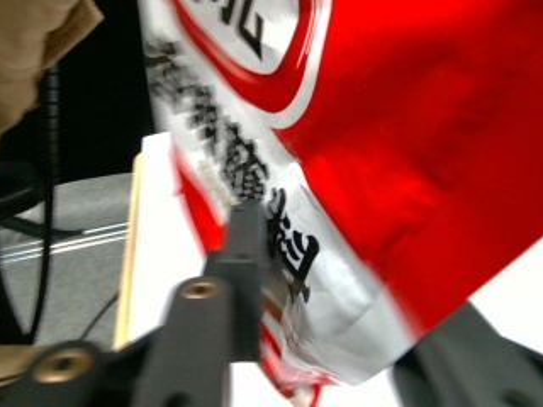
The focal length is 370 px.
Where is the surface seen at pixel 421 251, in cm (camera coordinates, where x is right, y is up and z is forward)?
(2.4, -0.8, 6.0)

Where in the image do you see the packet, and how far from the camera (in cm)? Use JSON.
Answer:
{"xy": [457, 128], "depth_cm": 5.2}

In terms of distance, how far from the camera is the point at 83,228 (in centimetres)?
129.8

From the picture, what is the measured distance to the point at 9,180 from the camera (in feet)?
1.055

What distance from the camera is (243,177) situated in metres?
0.133

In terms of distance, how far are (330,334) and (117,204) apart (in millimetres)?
1429

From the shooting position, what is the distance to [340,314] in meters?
0.079

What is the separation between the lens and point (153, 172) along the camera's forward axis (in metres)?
0.354

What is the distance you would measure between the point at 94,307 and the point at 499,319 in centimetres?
109.3

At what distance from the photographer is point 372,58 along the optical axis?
61mm

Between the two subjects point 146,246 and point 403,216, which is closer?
point 403,216

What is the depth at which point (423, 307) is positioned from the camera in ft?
0.201

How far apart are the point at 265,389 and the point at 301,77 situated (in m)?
0.168

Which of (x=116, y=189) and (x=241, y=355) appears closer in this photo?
(x=241, y=355)

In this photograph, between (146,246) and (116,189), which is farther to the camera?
(116,189)

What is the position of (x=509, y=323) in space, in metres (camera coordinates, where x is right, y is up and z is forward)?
(0.133, -0.067, 0.208)

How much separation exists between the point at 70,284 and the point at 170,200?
39.60 inches

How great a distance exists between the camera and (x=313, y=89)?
7.6 centimetres
